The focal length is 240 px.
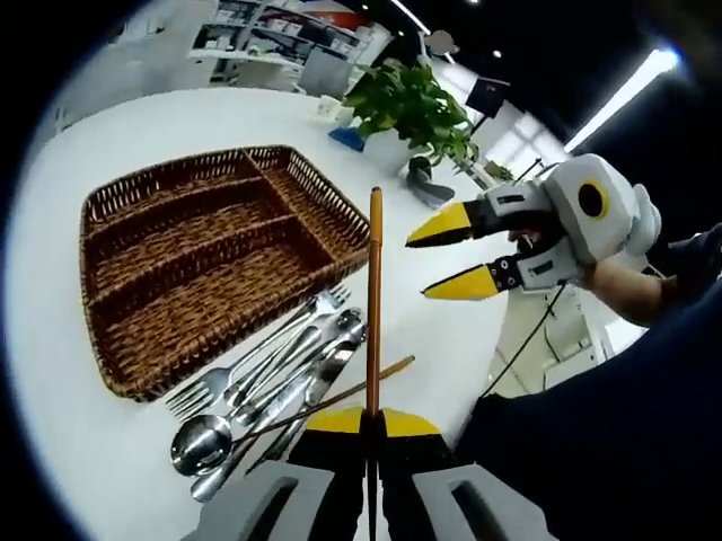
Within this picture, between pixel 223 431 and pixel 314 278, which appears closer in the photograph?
pixel 223 431

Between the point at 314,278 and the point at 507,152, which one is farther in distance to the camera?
the point at 507,152

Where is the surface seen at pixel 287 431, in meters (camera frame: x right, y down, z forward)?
(-0.077, 0.123, 0.175)

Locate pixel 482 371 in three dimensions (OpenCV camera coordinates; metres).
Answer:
(0.188, 0.138, 0.368)

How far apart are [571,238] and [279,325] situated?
276 millimetres

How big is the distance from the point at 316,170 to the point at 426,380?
0.347 meters

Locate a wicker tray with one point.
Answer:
[124,197]

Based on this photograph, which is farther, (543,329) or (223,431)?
(543,329)

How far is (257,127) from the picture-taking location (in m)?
0.416

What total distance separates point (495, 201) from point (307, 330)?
0.214m

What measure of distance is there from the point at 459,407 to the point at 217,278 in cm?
34.7

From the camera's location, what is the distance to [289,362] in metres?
0.214

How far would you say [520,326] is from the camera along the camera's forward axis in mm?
2175

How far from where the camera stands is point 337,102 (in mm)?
608

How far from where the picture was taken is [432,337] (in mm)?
344

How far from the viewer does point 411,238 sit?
160mm

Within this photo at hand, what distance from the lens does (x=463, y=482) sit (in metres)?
0.047

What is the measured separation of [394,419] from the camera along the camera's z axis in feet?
0.293
